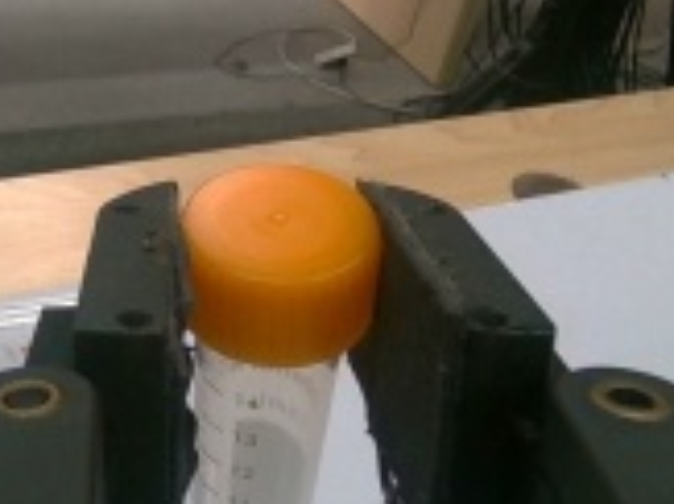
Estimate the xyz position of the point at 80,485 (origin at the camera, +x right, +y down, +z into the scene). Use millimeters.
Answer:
(-18, 16, 60)

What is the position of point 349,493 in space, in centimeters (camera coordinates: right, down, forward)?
(0.3, 8.0, 30.4)

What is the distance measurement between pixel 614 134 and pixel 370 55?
1546 millimetres

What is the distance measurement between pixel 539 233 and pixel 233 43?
1641mm

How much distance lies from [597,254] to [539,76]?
4.094ft

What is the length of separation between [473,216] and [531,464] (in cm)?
36.8

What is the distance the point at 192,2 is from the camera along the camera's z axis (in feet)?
6.937

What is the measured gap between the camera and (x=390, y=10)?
208.5 centimetres

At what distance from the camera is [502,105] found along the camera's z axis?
1.722 m

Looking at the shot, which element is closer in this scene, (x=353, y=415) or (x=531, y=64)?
(x=353, y=415)

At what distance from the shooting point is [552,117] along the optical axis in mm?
586

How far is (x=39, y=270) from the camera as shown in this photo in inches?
14.68

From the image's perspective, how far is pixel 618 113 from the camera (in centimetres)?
60.7

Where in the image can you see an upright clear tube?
(254, 477)

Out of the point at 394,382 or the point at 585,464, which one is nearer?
the point at 585,464

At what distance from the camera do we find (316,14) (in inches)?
86.59

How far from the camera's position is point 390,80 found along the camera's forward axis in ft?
6.572

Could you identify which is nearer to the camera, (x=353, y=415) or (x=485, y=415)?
(x=485, y=415)
